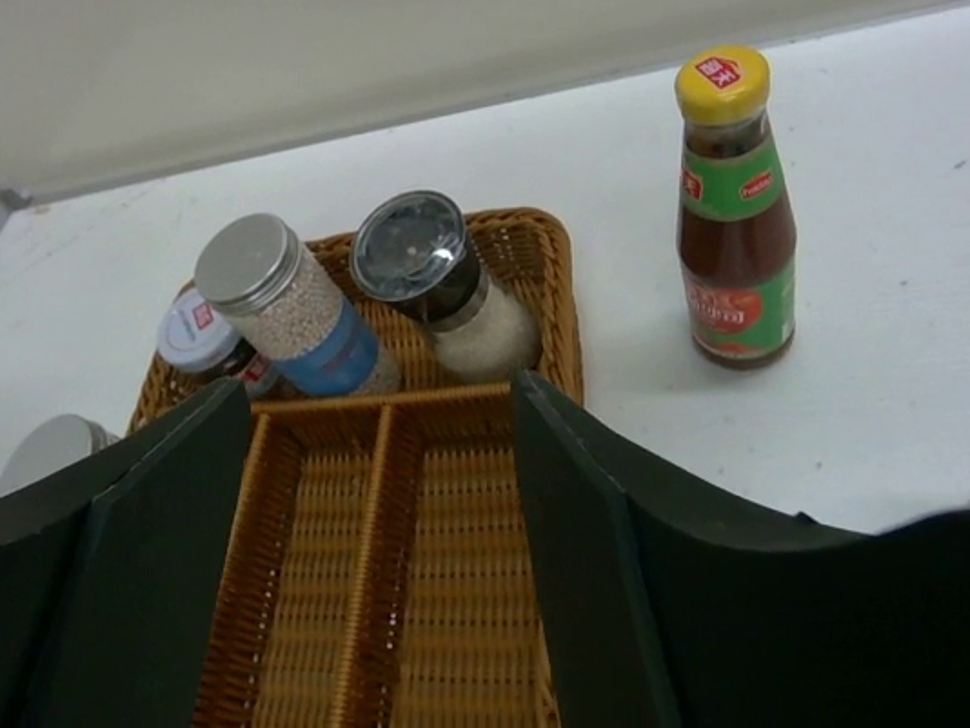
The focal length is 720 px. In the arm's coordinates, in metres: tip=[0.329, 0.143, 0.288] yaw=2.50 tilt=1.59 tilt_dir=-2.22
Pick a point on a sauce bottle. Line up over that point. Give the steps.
Sauce bottle: at (734, 233)
Where the gripper would land: (620, 674)
Gap right in the image ≈ 0.100 m
Gap up in the image ≈ 0.137 m
Image right, in the arm's axes = (cos(yaw), sin(yaw)) = (cos(2.50), sin(2.50)) = (-0.801, 0.598)
Image up, in the arm's axes = (-sin(yaw), cos(yaw)) = (-0.598, -0.801)
Move = gap right × image right + gap up × image up = 0.100 × (-0.801, 0.598) + 0.137 × (-0.598, -0.801) = (-0.162, -0.050) m
Goal = tip + move = (0.329, 0.143) + (-0.162, -0.050) = (0.167, 0.093) m
Length of the move = √((-0.162)² + (-0.050)²) = 0.170 m
Lined up already (within 0.02 m)? 0.170 ≥ 0.02, so no
